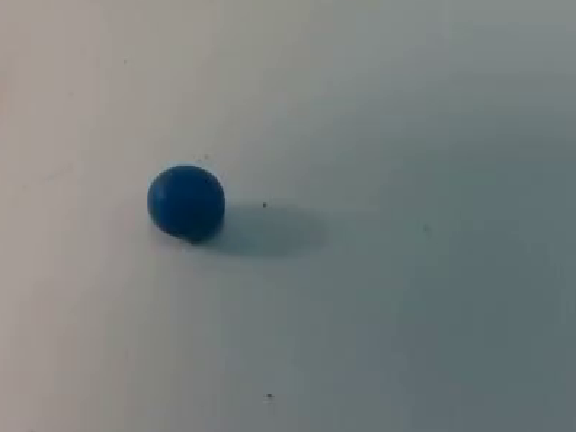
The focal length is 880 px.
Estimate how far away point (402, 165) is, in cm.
56.1
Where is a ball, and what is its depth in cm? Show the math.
Pixel: (188, 204)
Opposite edges: (147, 204), (226, 204)
Size in pixels = 226 − 147 = 79 px
True size ≈ 4.3 cm
Depth = focal length × true size / size in pixels = 880 × 4.3 / 79 = 47.9 cm
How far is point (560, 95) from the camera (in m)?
0.604
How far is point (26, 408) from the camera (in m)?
0.446
